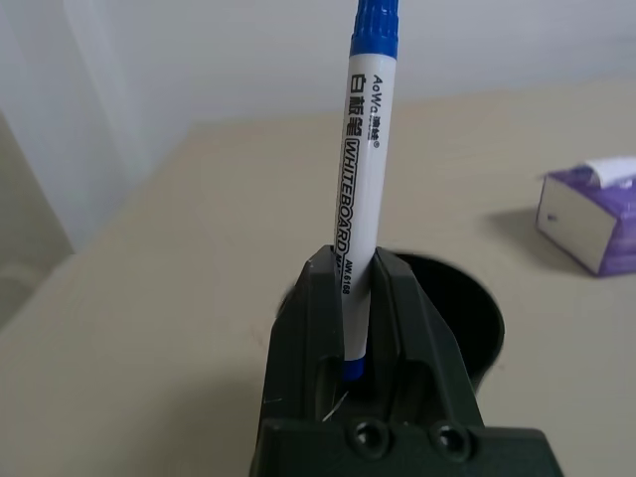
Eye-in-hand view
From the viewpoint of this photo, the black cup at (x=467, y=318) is 16 cm away.
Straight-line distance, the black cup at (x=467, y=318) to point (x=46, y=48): 108 cm.
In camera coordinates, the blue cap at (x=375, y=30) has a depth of 11 cm.
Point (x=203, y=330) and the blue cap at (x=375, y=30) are 28 cm apart.
